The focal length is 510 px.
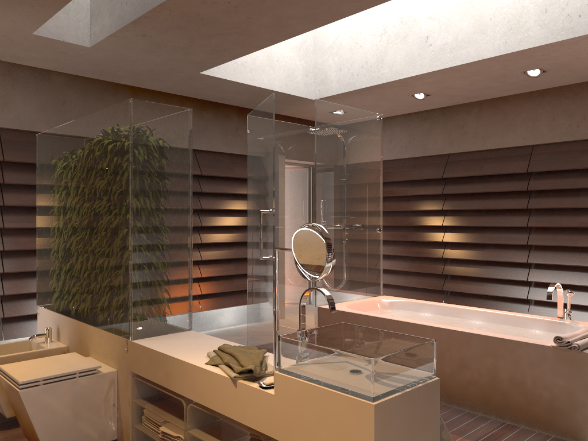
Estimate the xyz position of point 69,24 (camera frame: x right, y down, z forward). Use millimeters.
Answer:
(-1633, -1428, 3709)

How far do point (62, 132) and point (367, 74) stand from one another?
2911 mm

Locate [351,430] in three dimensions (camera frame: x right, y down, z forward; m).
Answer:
(0.17, 0.62, 1.50)

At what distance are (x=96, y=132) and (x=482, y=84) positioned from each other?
11.9 feet

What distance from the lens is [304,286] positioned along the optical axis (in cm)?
532

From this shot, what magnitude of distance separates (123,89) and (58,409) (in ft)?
11.5

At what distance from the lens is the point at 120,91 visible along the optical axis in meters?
5.08

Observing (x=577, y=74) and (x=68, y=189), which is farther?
(x=577, y=74)

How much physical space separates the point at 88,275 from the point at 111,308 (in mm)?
346

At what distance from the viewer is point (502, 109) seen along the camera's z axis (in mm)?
5573

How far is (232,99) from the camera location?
5.46 m

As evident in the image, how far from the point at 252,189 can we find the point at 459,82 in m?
2.18

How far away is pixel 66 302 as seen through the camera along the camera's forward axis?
10.3 ft

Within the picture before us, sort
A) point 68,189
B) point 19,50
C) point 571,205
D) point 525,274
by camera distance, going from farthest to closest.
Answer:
point 525,274 > point 571,205 > point 19,50 > point 68,189

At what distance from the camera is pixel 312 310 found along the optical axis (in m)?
5.41

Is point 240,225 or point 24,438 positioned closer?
point 24,438

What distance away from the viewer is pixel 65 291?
125 inches

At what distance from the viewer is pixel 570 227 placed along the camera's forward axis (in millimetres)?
5094

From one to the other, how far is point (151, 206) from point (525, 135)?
4.31 meters

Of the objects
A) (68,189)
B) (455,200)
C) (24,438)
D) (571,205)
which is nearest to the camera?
(24,438)

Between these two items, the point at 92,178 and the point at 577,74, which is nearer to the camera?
the point at 92,178

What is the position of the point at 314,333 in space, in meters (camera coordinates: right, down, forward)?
(0.08, 0.41, 1.86)

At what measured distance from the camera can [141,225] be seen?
2.55 m
